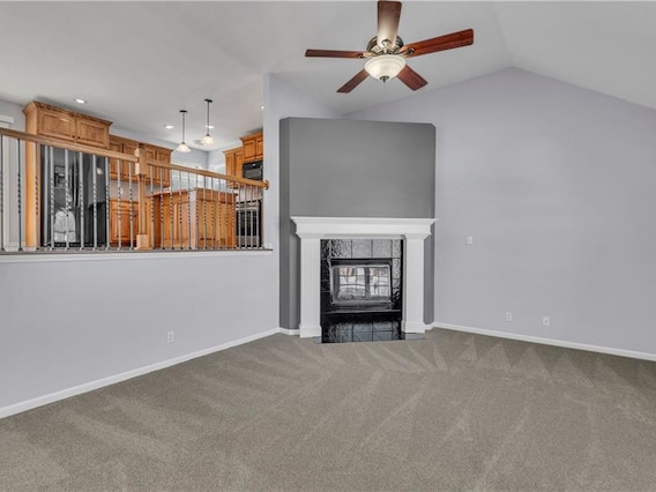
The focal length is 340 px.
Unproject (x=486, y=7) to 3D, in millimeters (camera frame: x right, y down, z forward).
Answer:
(1441, -2174, 3125)

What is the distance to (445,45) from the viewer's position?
251 cm

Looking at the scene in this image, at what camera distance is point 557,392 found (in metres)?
2.73

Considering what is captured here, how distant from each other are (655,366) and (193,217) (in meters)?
5.13

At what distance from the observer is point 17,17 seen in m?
3.05

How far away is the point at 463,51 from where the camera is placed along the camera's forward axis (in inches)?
152

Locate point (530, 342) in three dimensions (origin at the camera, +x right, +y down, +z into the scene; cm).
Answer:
(240, 115, 410)

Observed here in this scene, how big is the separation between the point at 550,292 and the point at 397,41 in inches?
130

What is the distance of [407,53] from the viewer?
2524 millimetres

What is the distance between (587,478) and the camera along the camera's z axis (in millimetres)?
1748

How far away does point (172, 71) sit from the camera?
13.7ft

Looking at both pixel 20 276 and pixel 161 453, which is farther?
pixel 20 276

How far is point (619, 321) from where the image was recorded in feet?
12.1

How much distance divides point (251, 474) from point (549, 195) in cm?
416

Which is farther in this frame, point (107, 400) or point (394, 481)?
point (107, 400)

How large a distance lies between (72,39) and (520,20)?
14.6ft

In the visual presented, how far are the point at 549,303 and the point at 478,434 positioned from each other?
2595 millimetres

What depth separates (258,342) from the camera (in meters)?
3.94

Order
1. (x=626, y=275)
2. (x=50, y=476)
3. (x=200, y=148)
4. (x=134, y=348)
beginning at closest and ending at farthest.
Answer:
(x=50, y=476) → (x=134, y=348) → (x=626, y=275) → (x=200, y=148)

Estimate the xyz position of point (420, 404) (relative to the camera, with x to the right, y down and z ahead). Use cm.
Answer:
(67, 115, 248)

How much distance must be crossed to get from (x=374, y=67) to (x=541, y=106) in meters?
2.68

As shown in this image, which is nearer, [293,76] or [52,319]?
[52,319]

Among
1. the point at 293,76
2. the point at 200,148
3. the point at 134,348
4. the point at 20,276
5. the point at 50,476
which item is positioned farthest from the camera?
the point at 200,148
